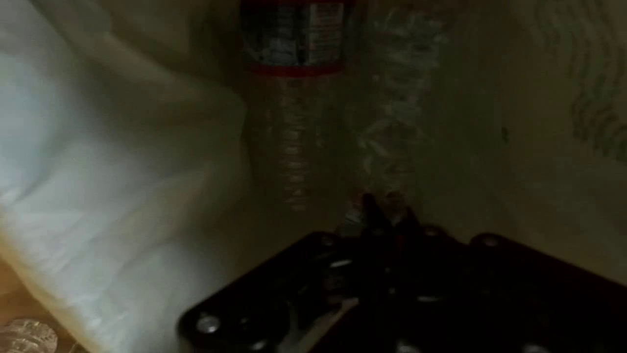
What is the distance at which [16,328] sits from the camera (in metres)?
0.40

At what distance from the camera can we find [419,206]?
8.78 inches

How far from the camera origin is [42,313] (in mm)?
407

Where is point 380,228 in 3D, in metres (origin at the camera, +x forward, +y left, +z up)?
(0.131, -0.023, -0.018)

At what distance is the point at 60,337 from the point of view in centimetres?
42.8

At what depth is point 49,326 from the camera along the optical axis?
419mm

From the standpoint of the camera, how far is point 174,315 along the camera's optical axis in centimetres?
14.6

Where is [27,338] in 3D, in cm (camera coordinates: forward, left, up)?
(39.8, 32.0, -17.7)

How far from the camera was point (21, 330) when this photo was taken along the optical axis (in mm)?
400

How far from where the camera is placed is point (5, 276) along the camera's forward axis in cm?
37.3

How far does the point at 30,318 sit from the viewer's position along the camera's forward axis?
1.338ft
